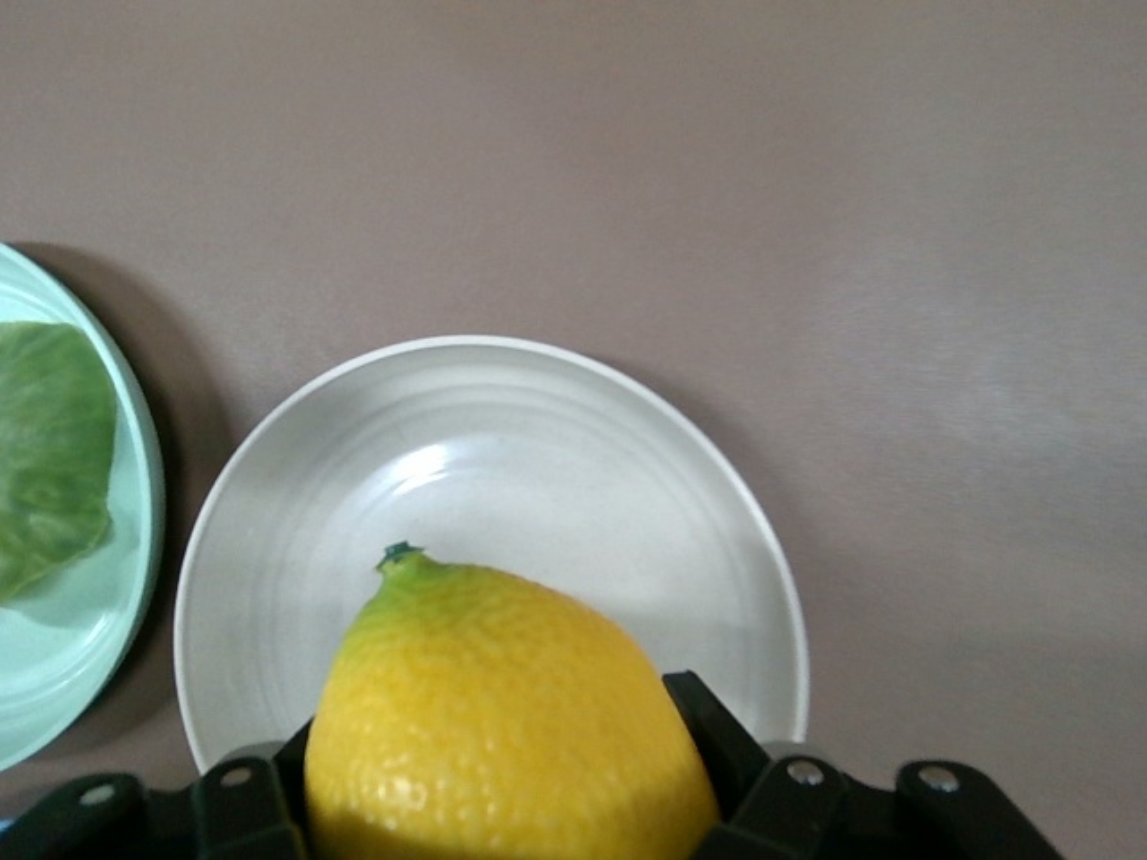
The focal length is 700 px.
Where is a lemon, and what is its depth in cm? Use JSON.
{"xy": [495, 721], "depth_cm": 10.4}
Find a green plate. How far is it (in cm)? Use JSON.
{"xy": [68, 627], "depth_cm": 24.4}
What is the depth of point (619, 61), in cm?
22.5
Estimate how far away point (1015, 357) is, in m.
0.208
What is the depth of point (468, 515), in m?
0.226
